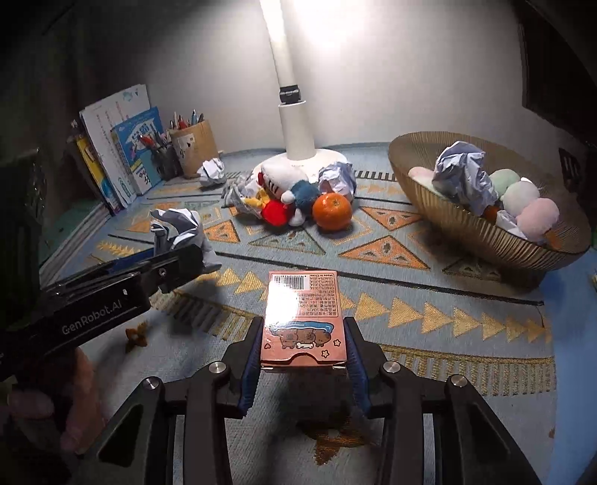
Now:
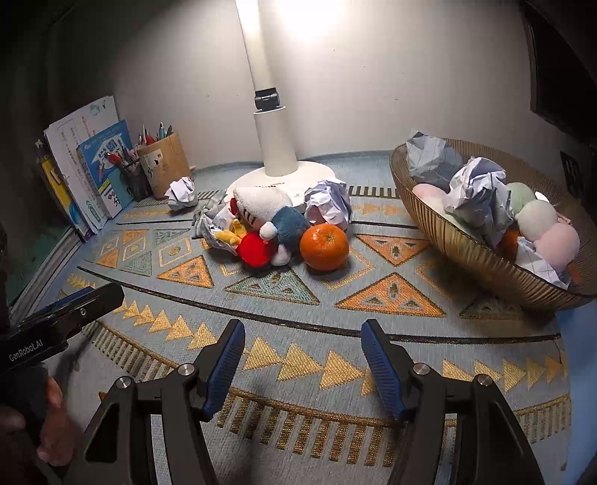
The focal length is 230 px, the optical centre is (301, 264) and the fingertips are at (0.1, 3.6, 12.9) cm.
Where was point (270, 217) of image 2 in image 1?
[289, 187]
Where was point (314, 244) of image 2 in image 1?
[323, 207]
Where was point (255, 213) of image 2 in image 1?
[277, 184]
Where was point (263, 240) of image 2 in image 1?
[283, 204]
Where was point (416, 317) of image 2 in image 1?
[404, 268]
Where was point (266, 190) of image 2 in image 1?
[288, 167]
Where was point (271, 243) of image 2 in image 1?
[290, 207]
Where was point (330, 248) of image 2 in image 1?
[336, 211]
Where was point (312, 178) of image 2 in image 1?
[327, 162]
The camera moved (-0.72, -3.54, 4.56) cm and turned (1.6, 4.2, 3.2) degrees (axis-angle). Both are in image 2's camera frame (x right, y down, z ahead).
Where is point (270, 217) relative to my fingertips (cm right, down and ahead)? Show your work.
Match in image 1: (289, 187)
Lens distortion: too large to triangulate
Depth by eye ≈ 19.6 cm
Right of the camera = (x - centre x) * depth / focal length = (270 - 301) * 19.6 / 230 = -2.6 cm
Down from the camera = (y - centre y) * depth / focal length = (217 - 264) * 19.6 / 230 = -4.0 cm
From the fingertips = (right, down, depth) - fingertips = (-2.6, -4.0, 19.6) - (0.1, 3.6, 12.9) = (-2.7, -7.6, 6.7) cm
If I closed now, would that point be between the fingertips? no
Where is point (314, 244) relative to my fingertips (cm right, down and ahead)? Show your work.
Match in image 1: (323, 207)
Lens distortion: small
Without the rotation = (323, 207) rotated by (-1.6, -4.2, -3.2) degrees = (303, 213)
Shift in y = 213 - 244 = -31 px
Pixels from centre = 213 - 264 = -51 px
Depth = (focal length * move down - pixels from centre * move ahead) / shift = (230 * (-3.54) - (-51) * 4.56) / (-31) = (-814.2 - (-232.56)) / (-31) = -581.64 / (-31) = 18.8 cm
Right of the camera = (x - centre x) * depth / focal length = (314 - 301) * 18.8 / 230 = 1.1 cm
Down from the camera = (y - centre y) * depth / focal length = (244 - 264) * 18.8 / 230 = -1.6 cm
From the fingertips = (right, down, depth) - fingertips = (1.1, -1.6, 18.8) - (0.1, 3.6, 12.9) = (1.0, -5.2, 5.9) cm
If I closed now, would that point be between the fingertips? no
